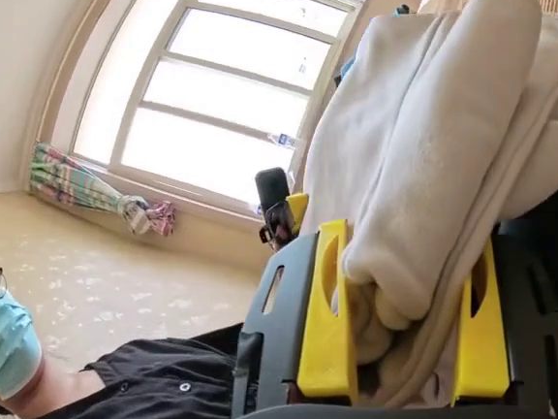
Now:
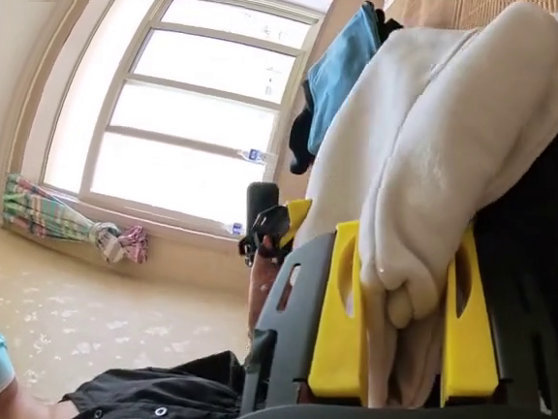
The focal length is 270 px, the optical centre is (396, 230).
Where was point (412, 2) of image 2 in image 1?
[449, 2]
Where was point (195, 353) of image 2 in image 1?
[211, 326]
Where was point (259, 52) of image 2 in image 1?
[294, 37]
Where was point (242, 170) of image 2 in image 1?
[272, 153]
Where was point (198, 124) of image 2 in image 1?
[230, 105]
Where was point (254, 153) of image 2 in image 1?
[283, 138]
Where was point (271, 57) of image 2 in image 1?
[306, 43]
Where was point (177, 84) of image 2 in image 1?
[212, 65]
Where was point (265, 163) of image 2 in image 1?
[294, 148]
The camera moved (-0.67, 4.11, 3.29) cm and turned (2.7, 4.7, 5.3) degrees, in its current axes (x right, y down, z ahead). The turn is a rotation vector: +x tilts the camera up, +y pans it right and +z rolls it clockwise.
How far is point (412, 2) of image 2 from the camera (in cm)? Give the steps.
In image 1: (449, 2)
Lens distortion: too large to triangulate
Depth ≈ 82.6 cm
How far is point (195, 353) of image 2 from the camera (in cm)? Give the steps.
In image 1: (211, 326)
Lens distortion: too large to triangulate
Depth ≈ 84.6 cm
